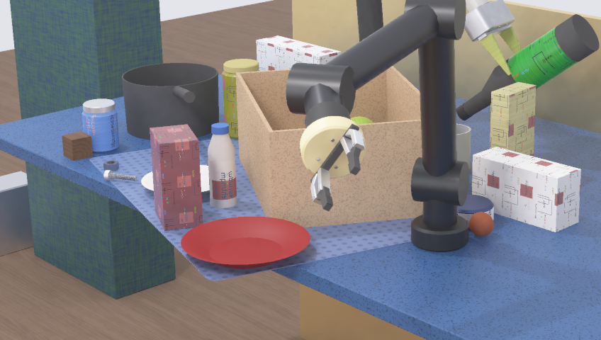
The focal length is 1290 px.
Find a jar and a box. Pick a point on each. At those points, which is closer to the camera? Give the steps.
Jar: at (101, 125), depth ≈ 252.5 cm
Box: at (528, 188), depth ≈ 211.1 cm
Depths: 211.1 < 252.5
Closer to the camera: box
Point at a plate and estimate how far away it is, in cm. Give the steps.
Pixel: (245, 241)
Opposite edges: (181, 242), (309, 242)
Apparent span = 309 - 181 = 128 px
Physical span ≈ 20.3 cm
Distance from the camera = focal length · physical span / apparent span = 1290 · 20.3 / 128 = 204.6 cm
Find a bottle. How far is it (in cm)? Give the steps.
Pixel: (538, 61)
Opposite edges: (513, 54), (536, 88)
Apparent span = √((536 - 513)² + (88 - 54)²) = 41 px
Physical span ≈ 7.6 cm
Distance from the camera = focal length · physical span / apparent span = 1290 · 7.6 / 41 = 239.1 cm
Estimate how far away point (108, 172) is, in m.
2.379
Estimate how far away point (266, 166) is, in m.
2.131
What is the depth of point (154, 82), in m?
2.768
